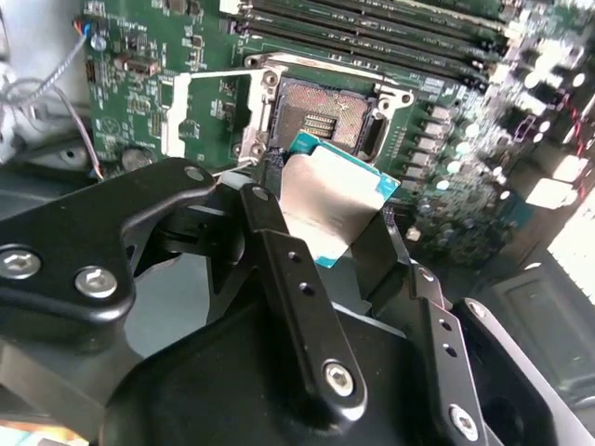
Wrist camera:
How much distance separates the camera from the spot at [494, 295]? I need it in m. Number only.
0.245
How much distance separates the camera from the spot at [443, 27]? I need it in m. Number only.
0.197
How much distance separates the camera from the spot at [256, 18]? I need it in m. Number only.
0.196
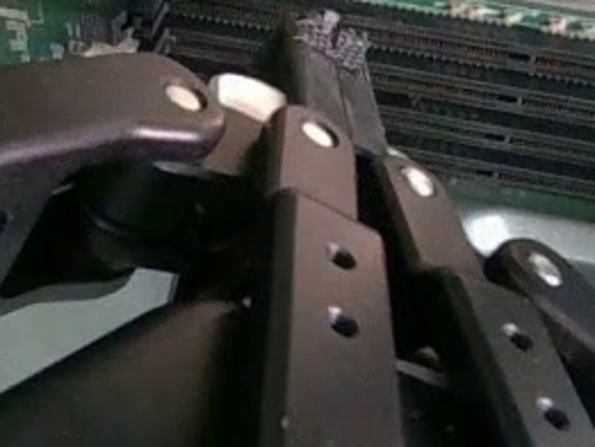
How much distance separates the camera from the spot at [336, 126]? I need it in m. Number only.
0.126
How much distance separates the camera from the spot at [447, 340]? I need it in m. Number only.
0.099
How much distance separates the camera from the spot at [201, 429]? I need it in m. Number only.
0.076
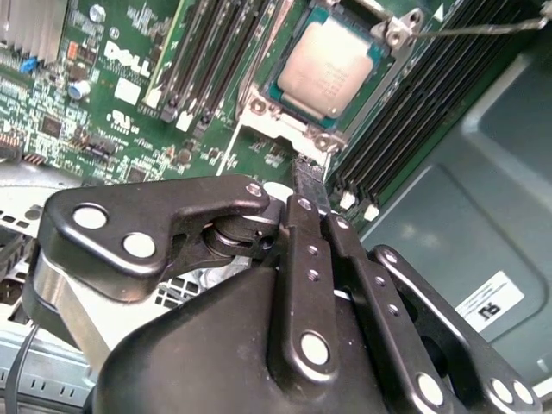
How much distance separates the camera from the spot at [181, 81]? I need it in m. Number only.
0.194
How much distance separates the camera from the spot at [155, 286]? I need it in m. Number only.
0.071
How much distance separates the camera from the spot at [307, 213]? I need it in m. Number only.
0.119
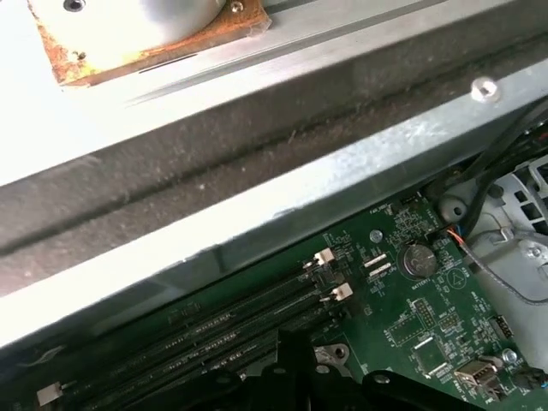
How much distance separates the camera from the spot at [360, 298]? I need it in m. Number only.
0.193
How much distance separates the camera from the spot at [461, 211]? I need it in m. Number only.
0.231
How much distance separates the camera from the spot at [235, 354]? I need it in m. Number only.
0.175
